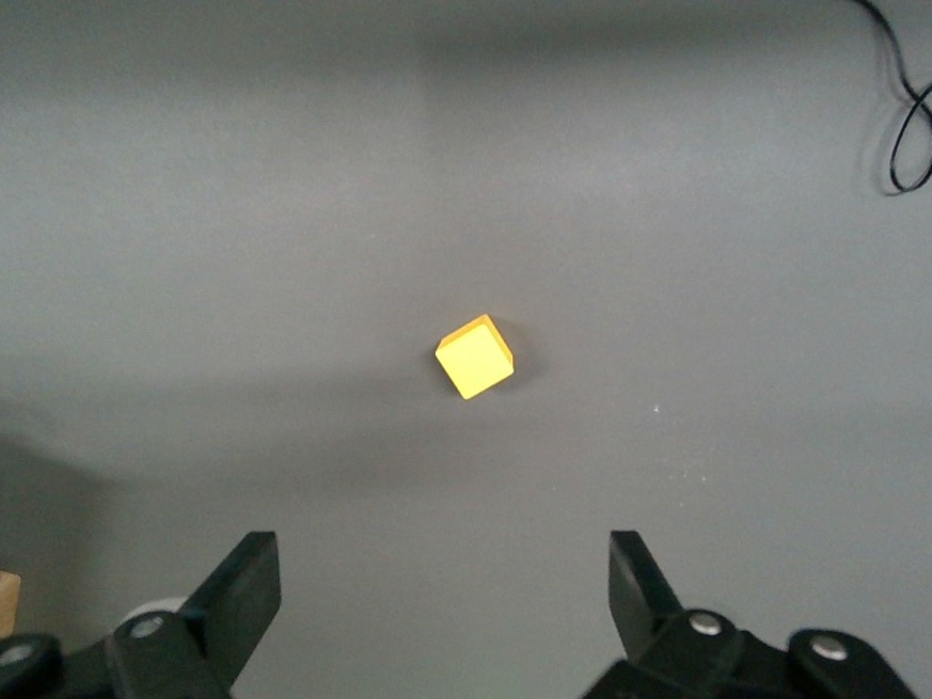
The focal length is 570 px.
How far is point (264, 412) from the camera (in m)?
0.56
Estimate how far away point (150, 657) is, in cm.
9.8
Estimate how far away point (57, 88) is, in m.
0.50
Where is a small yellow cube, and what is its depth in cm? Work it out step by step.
Pixel: (474, 356)
Opposite edges: (458, 329), (492, 385)
Span in pixels = √((492 − 458)² + (385 − 329)²) = 66 px
True span ≈ 5.8 cm
Distance = focal length × true span ÷ span in pixels = 570 × 5.8 ÷ 66 = 50.1 cm
